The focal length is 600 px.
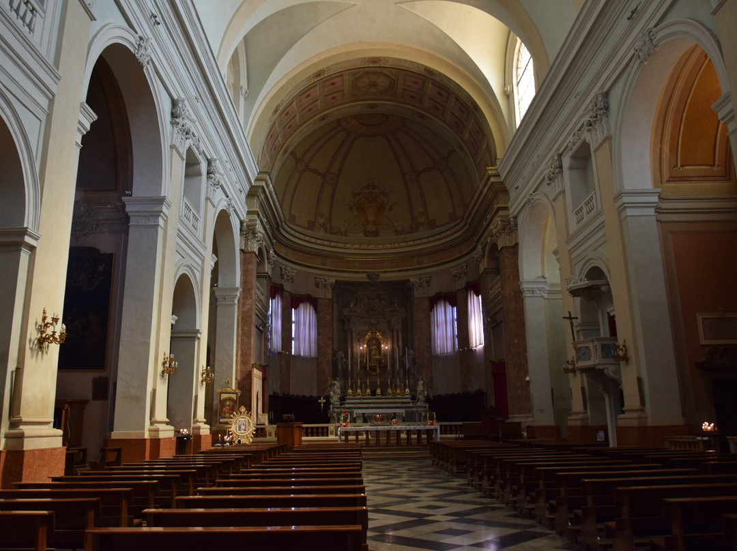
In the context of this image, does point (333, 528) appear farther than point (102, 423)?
No

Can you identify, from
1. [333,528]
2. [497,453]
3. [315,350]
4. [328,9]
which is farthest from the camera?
[315,350]

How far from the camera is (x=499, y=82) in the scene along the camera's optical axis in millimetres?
18531

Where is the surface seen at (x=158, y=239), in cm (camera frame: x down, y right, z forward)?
(-62, -363, 1045)

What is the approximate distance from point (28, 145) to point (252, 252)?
12.4 m

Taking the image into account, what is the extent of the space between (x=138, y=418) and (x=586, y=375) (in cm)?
877

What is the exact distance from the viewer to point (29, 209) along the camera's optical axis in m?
6.44

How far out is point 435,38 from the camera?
18.5 metres

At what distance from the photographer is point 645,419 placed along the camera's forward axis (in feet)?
32.8

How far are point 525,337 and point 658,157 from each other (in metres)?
7.88

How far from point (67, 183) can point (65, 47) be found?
1.61 m

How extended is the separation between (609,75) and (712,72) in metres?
1.73

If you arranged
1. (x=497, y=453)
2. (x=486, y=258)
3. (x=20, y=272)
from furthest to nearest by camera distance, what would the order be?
(x=486, y=258)
(x=497, y=453)
(x=20, y=272)

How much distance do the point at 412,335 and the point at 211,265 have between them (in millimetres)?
14563

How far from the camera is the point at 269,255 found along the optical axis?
72.6 feet

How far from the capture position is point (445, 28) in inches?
714

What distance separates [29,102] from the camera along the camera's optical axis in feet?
21.4

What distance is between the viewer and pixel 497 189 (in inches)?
758

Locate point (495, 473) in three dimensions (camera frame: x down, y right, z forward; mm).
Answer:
(2476, 1590, 7555)

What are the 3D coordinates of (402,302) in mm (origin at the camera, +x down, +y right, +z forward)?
(1251, 1568, 28078)

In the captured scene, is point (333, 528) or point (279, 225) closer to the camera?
point (333, 528)

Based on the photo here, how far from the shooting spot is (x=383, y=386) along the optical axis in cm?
2664
